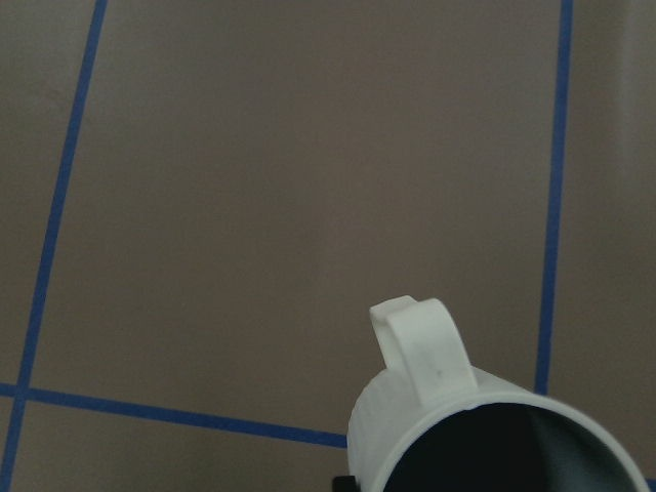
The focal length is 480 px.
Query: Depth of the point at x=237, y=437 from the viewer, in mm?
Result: 375 mm
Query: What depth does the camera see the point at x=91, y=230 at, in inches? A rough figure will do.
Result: 16 in
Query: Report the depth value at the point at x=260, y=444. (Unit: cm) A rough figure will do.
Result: 37 cm
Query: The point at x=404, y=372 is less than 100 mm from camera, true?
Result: No
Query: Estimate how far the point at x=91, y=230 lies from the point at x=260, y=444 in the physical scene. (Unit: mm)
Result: 224 mm
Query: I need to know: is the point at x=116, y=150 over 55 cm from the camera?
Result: No
